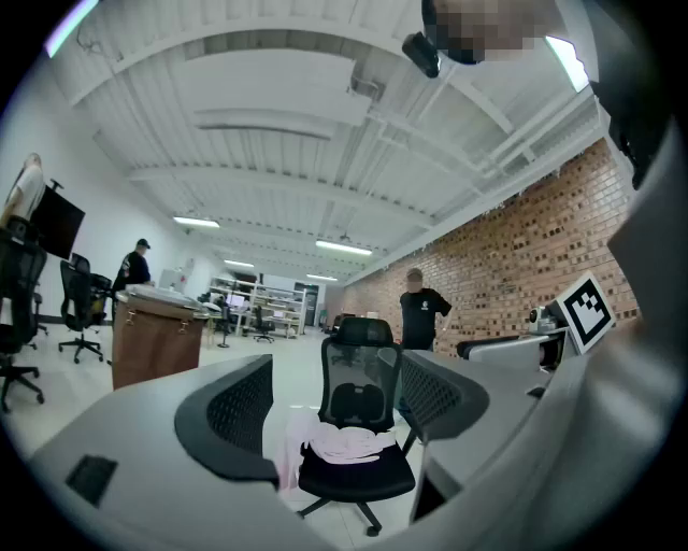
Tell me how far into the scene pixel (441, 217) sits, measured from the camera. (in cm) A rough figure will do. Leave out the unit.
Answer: 252
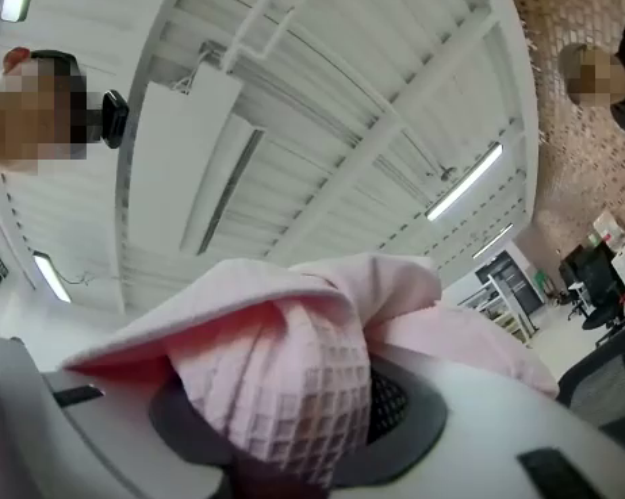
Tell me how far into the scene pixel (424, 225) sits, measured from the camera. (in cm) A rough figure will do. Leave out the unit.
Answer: 292
